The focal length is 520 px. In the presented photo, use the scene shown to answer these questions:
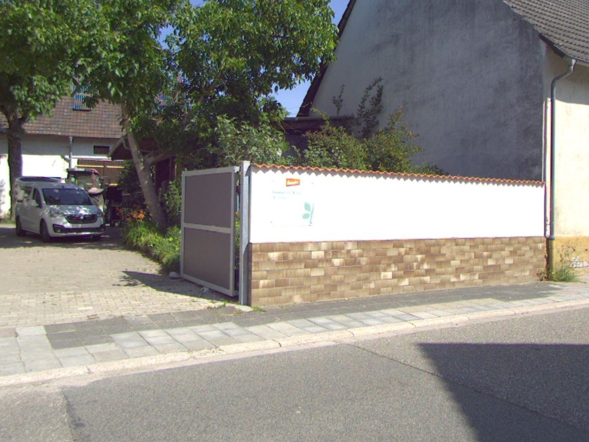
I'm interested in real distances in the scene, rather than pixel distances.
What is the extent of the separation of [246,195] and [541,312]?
4540 mm

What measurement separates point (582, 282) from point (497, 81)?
4.49m

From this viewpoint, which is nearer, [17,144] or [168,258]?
[168,258]

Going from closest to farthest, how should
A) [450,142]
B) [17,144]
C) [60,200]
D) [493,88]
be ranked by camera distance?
[493,88], [450,142], [60,200], [17,144]

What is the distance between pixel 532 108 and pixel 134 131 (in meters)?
10.2

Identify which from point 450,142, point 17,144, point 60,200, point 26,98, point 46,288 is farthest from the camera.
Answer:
point 17,144

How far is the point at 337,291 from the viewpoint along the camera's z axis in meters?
8.05

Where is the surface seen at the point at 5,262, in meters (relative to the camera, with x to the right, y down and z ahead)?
(-5.77, 0.80, 10.19)

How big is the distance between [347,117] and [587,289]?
849 centimetres

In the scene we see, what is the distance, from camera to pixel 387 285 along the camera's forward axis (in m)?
8.60

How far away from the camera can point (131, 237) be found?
13.5m

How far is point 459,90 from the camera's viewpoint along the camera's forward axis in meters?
12.7

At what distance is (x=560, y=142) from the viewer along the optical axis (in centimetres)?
1126

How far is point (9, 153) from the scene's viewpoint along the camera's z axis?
24.5 m

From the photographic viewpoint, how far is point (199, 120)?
1353cm

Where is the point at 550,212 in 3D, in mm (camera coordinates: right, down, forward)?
(5329, -191, 11128)

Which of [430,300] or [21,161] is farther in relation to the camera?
[21,161]

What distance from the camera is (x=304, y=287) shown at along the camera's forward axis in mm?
7723

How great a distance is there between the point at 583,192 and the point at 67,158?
90.2 feet

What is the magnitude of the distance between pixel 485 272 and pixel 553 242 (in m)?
2.21

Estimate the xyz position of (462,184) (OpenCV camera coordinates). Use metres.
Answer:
(3.05, -0.64, 9.61)

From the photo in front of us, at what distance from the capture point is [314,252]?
25.7 ft

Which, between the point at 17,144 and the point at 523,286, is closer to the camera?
the point at 523,286
